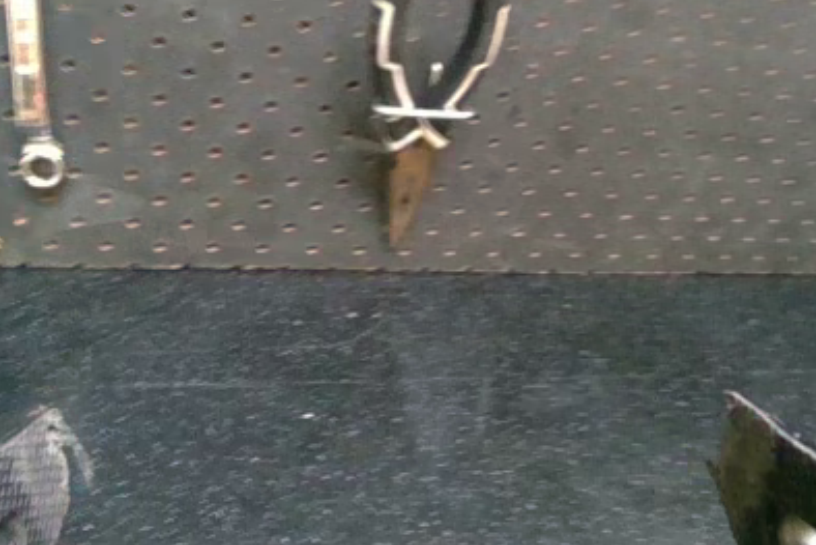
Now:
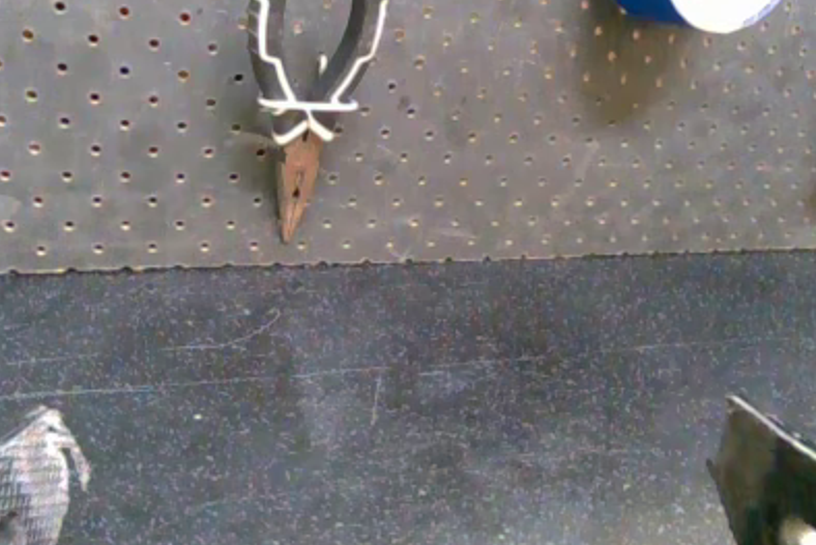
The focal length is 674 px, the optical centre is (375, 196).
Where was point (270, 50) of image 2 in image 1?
[390, 57]
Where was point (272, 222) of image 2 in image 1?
[378, 228]
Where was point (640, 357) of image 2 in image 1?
[756, 382]
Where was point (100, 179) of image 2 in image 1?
[217, 180]
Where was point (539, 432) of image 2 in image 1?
[650, 453]
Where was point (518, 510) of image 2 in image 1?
[630, 533]
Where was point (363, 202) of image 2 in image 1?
[468, 210]
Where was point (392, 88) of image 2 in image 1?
[504, 96]
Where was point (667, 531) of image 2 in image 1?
out of view
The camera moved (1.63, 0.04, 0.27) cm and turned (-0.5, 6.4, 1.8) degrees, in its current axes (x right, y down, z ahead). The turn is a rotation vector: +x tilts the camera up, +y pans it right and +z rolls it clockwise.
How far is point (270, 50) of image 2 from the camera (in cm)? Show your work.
Match in image 1: (390, 57)
Lens distortion: small
Without the rotation = (390, 57) rotated by (0.5, -6.4, -1.8) degrees = (310, 51)
Disparity in x = 310 − 270 = 40 px
Pixels from centre = 310 − 375 = -65 px
Depth = (focal length × move right − pixels from centre × move ahead) ÷ disparity = (674 × 1.63 − (-65) × 0.27) ÷ 40 = (1098.62 − (-17.55)) ÷ 40 = 1116.17 ÷ 40 = 27.9 cm
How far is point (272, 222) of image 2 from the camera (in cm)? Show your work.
Match in image 1: (378, 228)
Lens distortion: small
Without the rotation = (378, 228) rotated by (0.5, -6.4, -1.8) degrees = (303, 223)
Disparity in x = 303 − 272 = 31 px
Pixels from centre = 303 − 375 = -72 px
Depth = (focal length × move right − pixels from centre × move ahead) ÷ disparity = (674 × 1.63 − (-72) × 0.27) ÷ 31 = (1098.62 − (-19.44)) ÷ 31 = 1118.06 ÷ 31 = 36.1 cm
